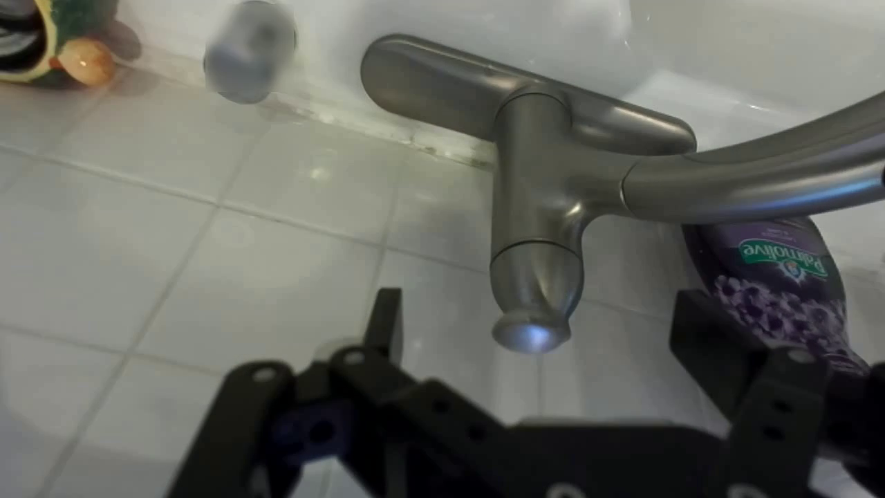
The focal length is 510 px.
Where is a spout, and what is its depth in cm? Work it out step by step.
Pixel: (536, 268)
Endpoints: (536, 242), (536, 352)
Size in the image = 352 − 242 = 110 px
Real size ≈ 5.6 cm
Distance = focal length × real size / size in the image = 510 × 5.6 / 110 = 26.0 cm
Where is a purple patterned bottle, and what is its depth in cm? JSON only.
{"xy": [763, 261], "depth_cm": 32.9}
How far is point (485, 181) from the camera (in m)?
0.41
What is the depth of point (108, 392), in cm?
23.9
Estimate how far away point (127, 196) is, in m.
0.31
